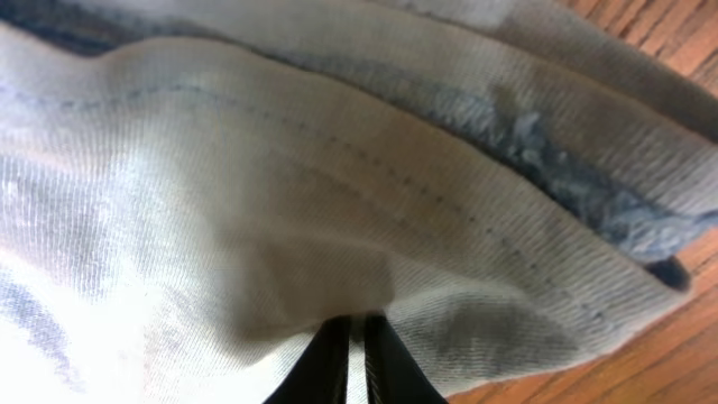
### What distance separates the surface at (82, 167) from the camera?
roughly 7.2 cm

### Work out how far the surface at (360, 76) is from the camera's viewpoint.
roughly 6.2 cm

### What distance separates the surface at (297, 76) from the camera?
roughly 6.2 cm

